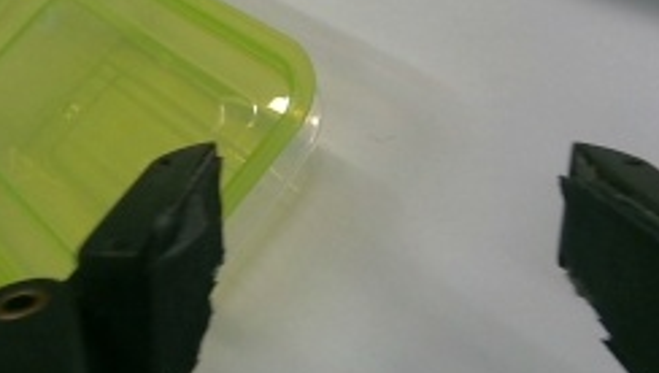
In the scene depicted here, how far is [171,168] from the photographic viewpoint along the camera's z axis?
0.093 metres

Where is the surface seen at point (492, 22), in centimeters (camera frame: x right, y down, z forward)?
(6.0, -6.0, 21.0)

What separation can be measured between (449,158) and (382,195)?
26mm

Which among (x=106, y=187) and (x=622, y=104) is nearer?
(x=622, y=104)

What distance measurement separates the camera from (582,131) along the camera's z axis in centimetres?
18.5

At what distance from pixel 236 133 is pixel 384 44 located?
0.065 m

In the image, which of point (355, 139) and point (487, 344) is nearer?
point (487, 344)

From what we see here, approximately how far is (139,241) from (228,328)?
0.129 meters

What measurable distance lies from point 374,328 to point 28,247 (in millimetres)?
139

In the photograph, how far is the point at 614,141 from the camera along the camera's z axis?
181mm

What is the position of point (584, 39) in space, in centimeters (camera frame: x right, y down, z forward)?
(8.8, -5.0, 19.6)

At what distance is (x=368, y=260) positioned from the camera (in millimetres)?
190

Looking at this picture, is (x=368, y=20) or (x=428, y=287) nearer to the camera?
(x=428, y=287)

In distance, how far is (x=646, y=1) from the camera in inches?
7.66

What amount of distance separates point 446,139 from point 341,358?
0.258 feet

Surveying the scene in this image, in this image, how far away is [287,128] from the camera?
0.575 feet

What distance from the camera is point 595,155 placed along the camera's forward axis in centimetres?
9.1

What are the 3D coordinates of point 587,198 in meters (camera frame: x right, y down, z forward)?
(0.038, 0.002, 0.086)

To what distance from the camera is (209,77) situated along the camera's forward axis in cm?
23.3

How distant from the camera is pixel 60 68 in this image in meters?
0.258
